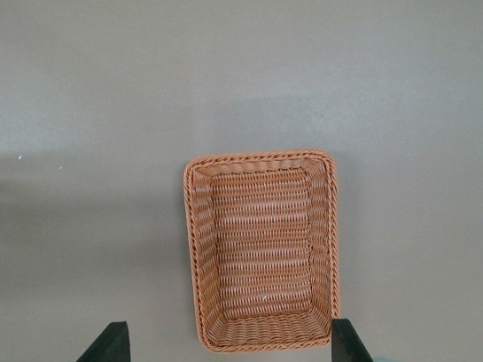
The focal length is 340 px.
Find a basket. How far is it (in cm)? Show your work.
Position in the image: (262, 248)
Edge pixels: (258, 153), (272, 349)
Apparent size = sqrt((272 - 258)^2 + (349 - 153)^2) = 196 px
Real size: about 33.3 cm
Depth = focal length * real size / apparent size = 340 * 33.3 / 196 = 57.8 cm
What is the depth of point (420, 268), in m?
0.622
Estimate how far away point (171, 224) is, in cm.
61.5
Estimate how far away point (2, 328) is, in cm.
64.5
